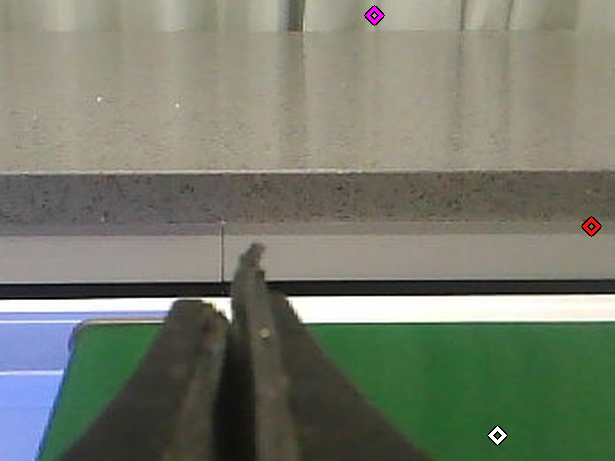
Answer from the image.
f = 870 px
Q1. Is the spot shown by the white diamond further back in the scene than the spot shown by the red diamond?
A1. No.

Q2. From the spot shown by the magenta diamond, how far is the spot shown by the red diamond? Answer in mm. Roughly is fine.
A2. About 588mm.

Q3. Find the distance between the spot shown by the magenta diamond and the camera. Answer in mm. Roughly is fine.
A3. About 1129mm.

